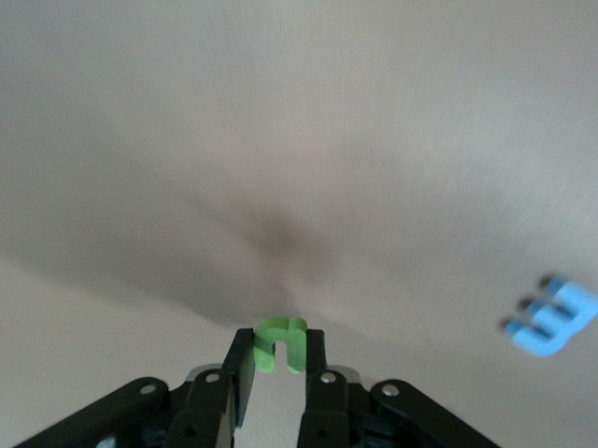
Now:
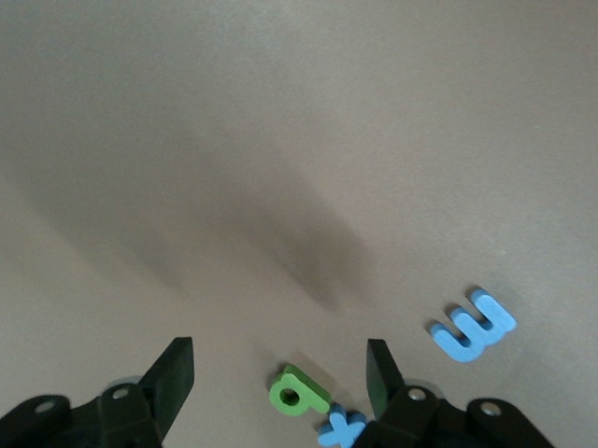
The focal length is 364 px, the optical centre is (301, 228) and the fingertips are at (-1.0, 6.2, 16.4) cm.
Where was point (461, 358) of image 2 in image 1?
[543, 353]
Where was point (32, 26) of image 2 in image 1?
out of view
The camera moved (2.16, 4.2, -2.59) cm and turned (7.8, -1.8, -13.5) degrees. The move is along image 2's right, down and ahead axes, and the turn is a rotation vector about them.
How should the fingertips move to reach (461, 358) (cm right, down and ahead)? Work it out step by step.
Match in image 1: (543, 353)
Lens distortion: small
Without the rotation = (543, 353) rotated by (-7.8, 1.8, 13.5) degrees = (532, 476)
Disparity in y = 476 - 358 = 118 px
Pixels from centre = 476 - 228 = 248 px
Depth = (focal length × move down - pixels from centre × move ahead) / disparity = (364 × 4.2 - 248 × (-2.59)) / 118 = (1528.8 - (-642.32)) / 118 = 2171.12 / 118 = 18.4 cm
Right of the camera = (x - centre x) × depth / focal length = (461 - 301) × 18.4 / 364 = 8.1 cm
Down from the camera = (y - centre y) × depth / focal length = (358 - 228) × 18.4 / 364 = 6.6 cm
Offset = (right, down, depth) - fingertips = (8.1, 6.6, 18.4) - (-1.0, 6.2, 16.4) = (9.1, 0.4, 2.0) cm
Would the fingertips close on that exact spot? no
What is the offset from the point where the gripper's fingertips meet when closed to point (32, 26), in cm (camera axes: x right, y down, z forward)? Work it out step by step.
Match in image 1: out of view, so can't triangulate
Estimated depth ≈ 18.7 cm
Right of the camera ≈ -14.0 cm
Down from the camera ≈ -10.5 cm
Offset = (right, down, depth) - fingertips = (-14.0, -10.5, 18.7) - (-1.0, 6.2, 16.4) = (-13.0, -16.7, 2.3) cm
Would the fingertips close on that exact spot? no
